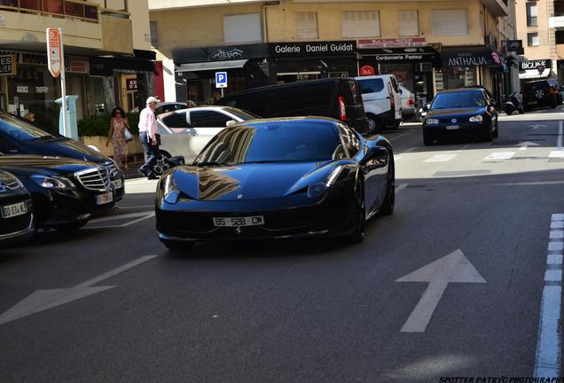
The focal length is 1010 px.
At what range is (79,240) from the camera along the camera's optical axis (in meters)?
12.0

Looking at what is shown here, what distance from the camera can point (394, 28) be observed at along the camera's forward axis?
52000 mm

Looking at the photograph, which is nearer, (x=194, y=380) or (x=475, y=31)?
(x=194, y=380)

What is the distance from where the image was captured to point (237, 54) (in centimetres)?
4819

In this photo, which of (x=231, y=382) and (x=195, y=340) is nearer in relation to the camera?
(x=231, y=382)

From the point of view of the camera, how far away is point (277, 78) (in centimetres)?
4847

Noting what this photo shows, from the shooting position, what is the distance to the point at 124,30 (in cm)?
3231

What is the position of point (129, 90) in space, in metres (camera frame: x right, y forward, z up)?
(-4.93, 32.62, 3.26)

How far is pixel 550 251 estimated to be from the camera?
894 cm

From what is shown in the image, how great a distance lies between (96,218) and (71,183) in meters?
2.41

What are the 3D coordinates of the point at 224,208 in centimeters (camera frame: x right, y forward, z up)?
(-53, 929, -16)

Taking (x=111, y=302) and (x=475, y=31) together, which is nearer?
(x=111, y=302)

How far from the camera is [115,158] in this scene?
1038 inches

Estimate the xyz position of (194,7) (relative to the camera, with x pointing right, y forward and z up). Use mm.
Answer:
(-4273, 49219, 9002)

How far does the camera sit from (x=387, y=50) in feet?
169

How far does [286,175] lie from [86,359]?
4232 mm

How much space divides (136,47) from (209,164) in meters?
25.4

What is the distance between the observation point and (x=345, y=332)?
6.16 metres

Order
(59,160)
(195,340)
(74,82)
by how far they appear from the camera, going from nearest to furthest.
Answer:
(195,340), (59,160), (74,82)

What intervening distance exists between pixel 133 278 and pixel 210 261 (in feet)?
3.09

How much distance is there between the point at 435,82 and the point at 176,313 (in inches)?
1915

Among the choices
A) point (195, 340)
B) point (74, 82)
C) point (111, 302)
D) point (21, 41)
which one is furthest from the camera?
point (74, 82)

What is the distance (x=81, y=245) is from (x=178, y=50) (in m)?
39.1
